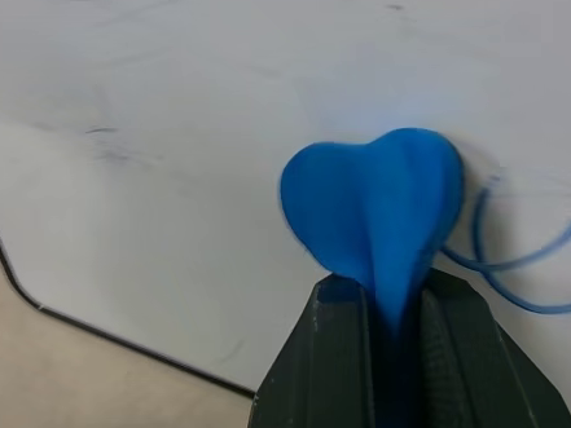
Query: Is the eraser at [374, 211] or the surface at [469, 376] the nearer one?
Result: the surface at [469, 376]
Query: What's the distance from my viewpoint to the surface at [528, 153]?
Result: ~86 mm
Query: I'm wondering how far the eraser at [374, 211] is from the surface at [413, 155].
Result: ~11 mm
